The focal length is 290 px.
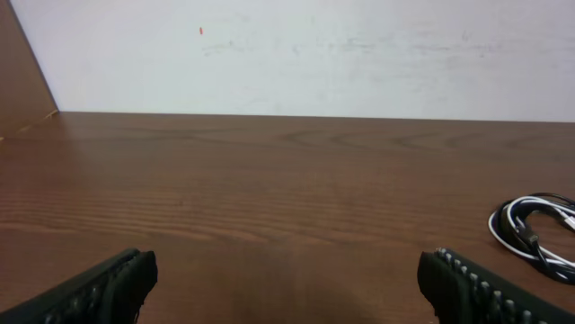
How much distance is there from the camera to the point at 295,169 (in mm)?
446

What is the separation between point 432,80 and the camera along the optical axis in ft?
1.853

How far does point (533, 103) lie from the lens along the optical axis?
1.891ft

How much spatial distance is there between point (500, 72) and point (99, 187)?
71.4 cm

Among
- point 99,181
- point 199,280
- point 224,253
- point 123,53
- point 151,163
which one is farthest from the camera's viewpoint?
point 123,53

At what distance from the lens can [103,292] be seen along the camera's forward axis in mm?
68

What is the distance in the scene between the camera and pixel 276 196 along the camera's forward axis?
390 mm

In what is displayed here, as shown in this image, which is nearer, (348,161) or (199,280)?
(199,280)

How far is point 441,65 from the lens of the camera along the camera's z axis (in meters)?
0.549

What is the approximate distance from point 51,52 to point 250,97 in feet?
1.339

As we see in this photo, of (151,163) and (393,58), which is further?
(393,58)

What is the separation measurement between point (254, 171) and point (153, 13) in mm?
362

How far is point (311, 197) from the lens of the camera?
0.388m

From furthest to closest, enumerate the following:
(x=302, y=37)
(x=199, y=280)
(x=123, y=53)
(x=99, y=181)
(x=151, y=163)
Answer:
(x=123, y=53), (x=302, y=37), (x=151, y=163), (x=99, y=181), (x=199, y=280)

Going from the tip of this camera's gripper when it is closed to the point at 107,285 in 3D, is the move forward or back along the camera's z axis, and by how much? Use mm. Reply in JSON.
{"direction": "back", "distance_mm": 25}

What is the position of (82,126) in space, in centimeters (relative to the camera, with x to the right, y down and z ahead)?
(-41.5, -7.2, 57.9)

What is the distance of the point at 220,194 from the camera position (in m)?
0.392

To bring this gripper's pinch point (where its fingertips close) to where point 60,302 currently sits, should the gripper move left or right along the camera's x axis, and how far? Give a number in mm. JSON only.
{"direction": "left", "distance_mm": 47}

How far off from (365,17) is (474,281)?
53.6cm

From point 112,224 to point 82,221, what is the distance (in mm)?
40

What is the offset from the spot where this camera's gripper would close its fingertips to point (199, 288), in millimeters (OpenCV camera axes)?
(-84, 84, 178)

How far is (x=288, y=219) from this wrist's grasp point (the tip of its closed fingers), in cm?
25.9

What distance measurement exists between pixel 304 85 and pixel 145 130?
322 mm

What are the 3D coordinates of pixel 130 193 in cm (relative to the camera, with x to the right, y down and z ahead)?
(-21.6, 4.3, 39.4)

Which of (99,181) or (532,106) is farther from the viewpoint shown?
(532,106)

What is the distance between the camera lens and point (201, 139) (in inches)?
20.79

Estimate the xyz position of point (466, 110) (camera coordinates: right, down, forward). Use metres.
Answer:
(0.360, -0.106, 0.590)
